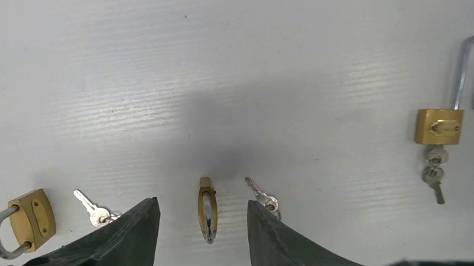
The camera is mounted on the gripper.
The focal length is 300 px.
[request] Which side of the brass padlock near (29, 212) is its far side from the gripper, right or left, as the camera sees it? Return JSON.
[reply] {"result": "left"}
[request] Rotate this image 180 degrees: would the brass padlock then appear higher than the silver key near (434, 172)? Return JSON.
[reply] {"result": "yes"}
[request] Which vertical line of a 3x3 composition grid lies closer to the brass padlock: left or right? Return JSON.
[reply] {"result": "left"}
